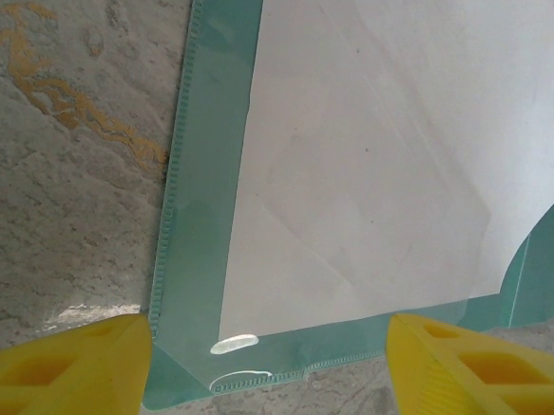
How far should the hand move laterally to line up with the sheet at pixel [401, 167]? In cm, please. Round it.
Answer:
right 6cm
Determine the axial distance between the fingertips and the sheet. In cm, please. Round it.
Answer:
9cm
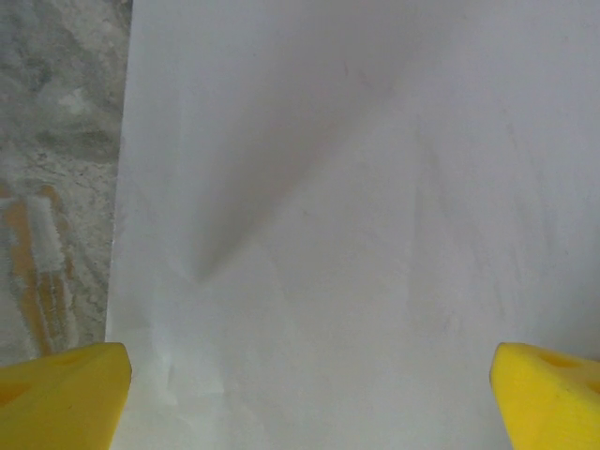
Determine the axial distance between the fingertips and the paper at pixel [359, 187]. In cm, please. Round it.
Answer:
4cm
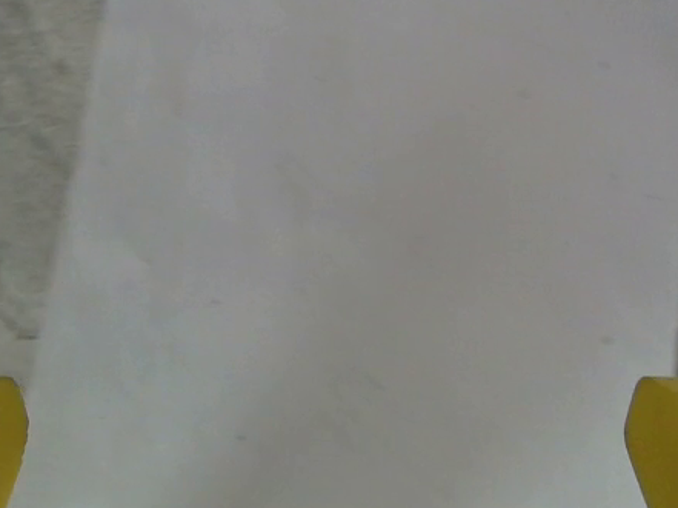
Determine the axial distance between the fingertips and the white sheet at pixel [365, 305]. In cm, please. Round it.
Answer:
8cm
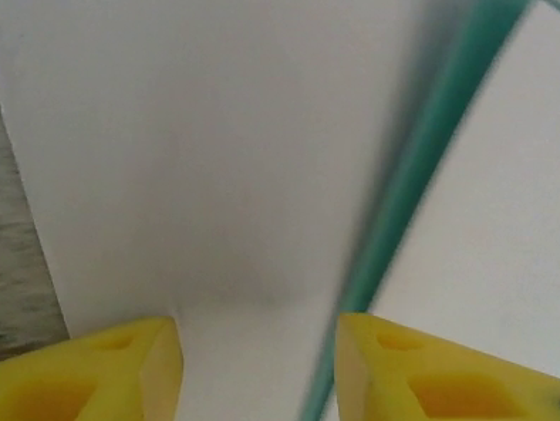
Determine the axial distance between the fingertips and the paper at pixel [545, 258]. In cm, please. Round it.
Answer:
3cm
